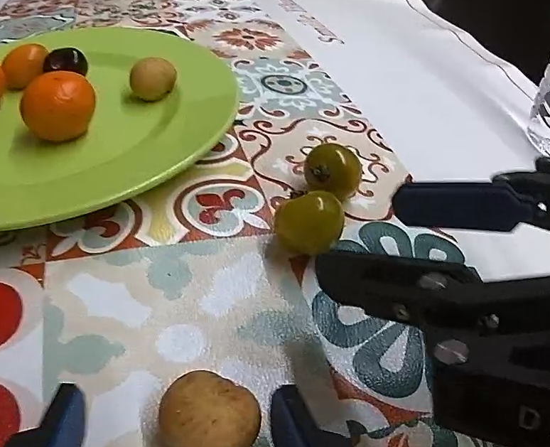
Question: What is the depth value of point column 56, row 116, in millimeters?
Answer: roughly 192 mm

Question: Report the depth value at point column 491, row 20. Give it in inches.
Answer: roughly 76.4 in

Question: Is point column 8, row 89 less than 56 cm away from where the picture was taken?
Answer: yes

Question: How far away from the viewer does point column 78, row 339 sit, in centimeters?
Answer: roughly 13.8 cm

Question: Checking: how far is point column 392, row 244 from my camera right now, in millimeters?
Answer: roughly 200 mm

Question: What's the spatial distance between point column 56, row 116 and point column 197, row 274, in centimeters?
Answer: roughly 10.9 cm

